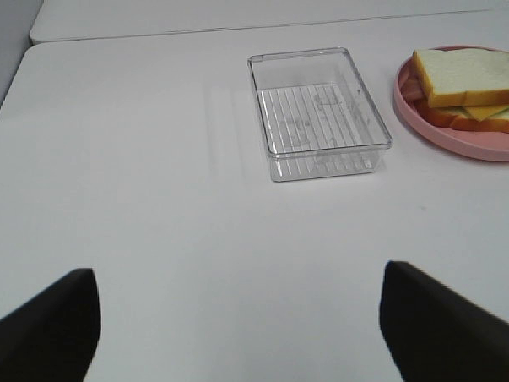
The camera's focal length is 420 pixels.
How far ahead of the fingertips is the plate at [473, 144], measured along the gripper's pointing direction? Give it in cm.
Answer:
34.9 centimetres
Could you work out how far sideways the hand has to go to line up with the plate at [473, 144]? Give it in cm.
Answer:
right by 26.9 centimetres
